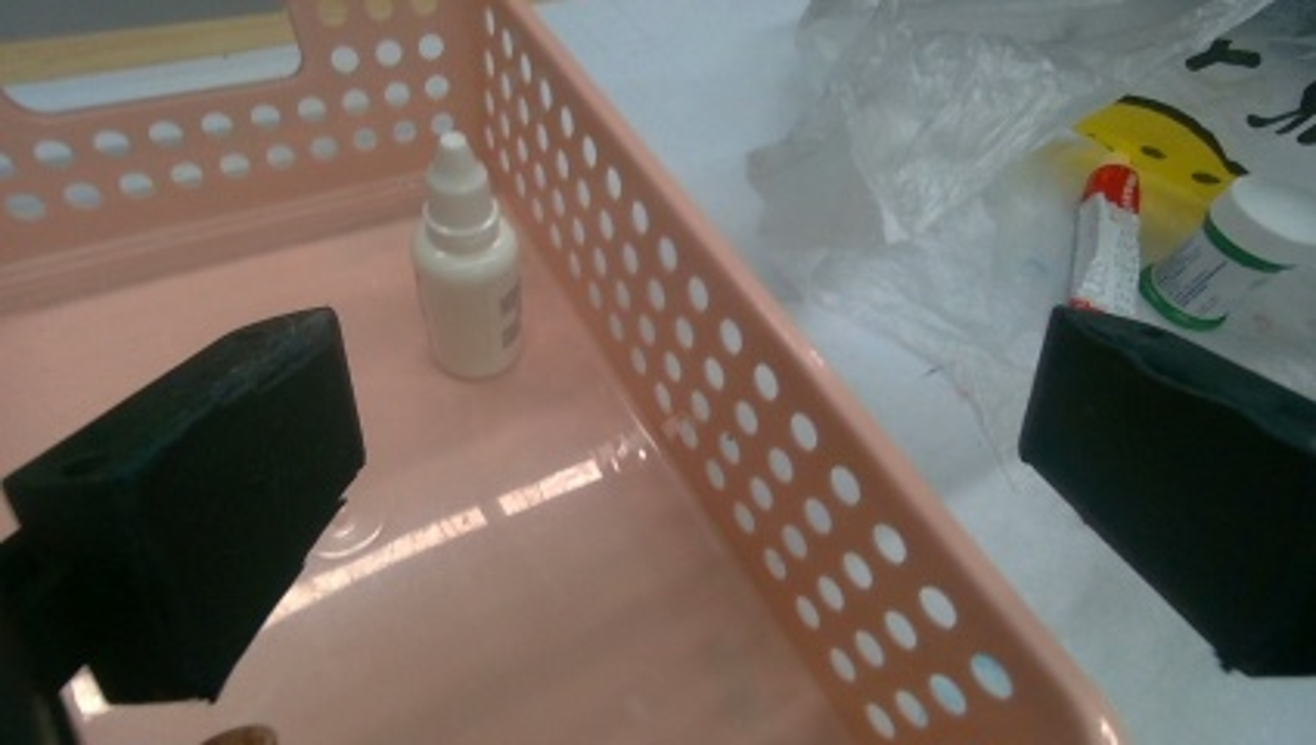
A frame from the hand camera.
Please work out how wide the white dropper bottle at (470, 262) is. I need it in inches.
About 1.1 inches.

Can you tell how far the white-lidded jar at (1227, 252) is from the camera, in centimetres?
About 26.9 centimetres.

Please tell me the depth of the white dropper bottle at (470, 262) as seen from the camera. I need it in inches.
About 7.4 inches.

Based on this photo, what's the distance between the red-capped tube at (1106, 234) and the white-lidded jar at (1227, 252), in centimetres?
About 4.5 centimetres.

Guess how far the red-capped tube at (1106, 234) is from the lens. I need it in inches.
About 11.9 inches.

